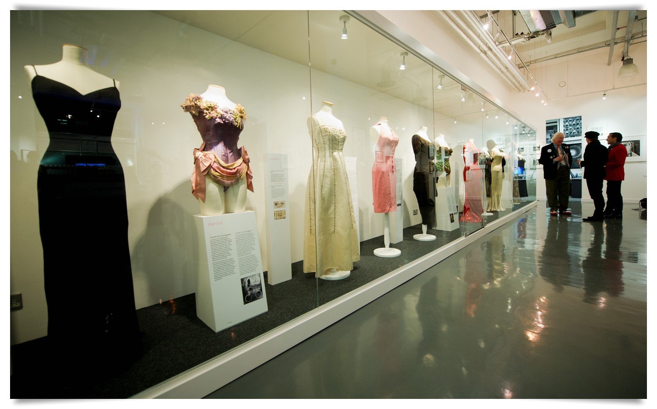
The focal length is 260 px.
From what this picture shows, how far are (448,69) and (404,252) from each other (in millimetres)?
2592

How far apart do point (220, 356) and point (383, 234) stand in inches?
113

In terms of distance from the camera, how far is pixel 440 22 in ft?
15.6

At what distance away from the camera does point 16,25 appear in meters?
1.24

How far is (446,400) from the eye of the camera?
4.09 ft

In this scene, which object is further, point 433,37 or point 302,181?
point 433,37

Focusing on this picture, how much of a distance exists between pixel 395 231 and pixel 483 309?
5.36 feet

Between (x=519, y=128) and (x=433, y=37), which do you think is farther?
(x=519, y=128)

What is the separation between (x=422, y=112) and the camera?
146 inches

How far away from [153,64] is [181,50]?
0.24 metres

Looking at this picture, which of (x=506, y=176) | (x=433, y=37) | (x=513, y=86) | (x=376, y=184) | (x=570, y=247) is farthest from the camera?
(x=513, y=86)

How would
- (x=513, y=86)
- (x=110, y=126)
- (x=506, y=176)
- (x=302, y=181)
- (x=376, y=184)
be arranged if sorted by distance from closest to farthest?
(x=110, y=126) → (x=302, y=181) → (x=376, y=184) → (x=506, y=176) → (x=513, y=86)

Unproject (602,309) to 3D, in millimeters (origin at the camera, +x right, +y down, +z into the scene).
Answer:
(2137, 819, 2041)

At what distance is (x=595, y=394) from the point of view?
125cm

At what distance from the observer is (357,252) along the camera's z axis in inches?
105

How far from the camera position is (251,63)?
229 cm

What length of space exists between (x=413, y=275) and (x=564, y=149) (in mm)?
6403

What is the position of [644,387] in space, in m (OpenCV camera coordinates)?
(1.55, 0.89, 1.28)

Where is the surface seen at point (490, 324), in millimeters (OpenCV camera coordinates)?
(1175, 868, 1902)

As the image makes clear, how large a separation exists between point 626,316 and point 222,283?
2.93 metres

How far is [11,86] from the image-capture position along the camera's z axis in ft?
4.17

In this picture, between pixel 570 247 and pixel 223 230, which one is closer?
pixel 223 230

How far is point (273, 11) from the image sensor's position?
2.02m
